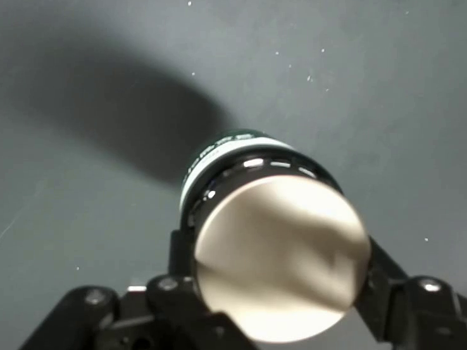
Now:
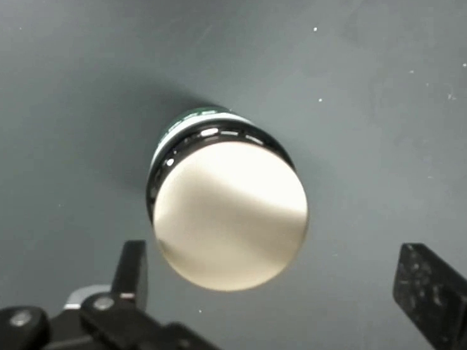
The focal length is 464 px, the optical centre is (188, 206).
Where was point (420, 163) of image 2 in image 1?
[280, 137]
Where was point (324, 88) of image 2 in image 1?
[197, 63]
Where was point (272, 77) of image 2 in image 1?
[147, 49]
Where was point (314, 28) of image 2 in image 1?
[189, 3]
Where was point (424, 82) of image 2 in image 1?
[287, 64]
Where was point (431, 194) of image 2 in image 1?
hidden
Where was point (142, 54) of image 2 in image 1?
[12, 15]
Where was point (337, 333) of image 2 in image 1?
hidden
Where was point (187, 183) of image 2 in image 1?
moved
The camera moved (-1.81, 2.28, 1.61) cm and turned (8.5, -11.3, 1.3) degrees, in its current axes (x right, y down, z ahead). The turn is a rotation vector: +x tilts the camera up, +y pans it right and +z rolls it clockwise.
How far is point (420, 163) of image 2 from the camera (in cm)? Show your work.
Same point in image 1: (280, 137)
Lens distortion: small
Without the rotation = (280, 137) rotated by (-8.5, 11.3, -1.3) degrees = (378, 201)
Shift in x = 378 - 420 = -42 px
Pixels from centre = 378 - 188 = 190 px
Depth = (focal length * move right - pixels from centre * move ahead) / shift = (464 * (-1.81) - 190 * 1.61) / (-42) = (-839.84 - 305.9) / (-42) = -1145.74 / (-42) = 27.3 cm
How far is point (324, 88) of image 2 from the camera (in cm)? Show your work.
Same point in image 1: (197, 63)
Lens distortion: small
Without the rotation = (197, 63) rotated by (-8.5, 11.3, -1.3) degrees = (286, 132)
Shift in y = 132 - 88 = 44 px
Pixels from centre = 132 - 206 = -74 px
Depth = (focal length * move down - pixels from centre * move ahead) / shift = (464 * 2.28 - (-74) * 1.61) / 44 = (1057.92 - (-119.14)) / 44 = 1177.06 / 44 = 26.8 cm
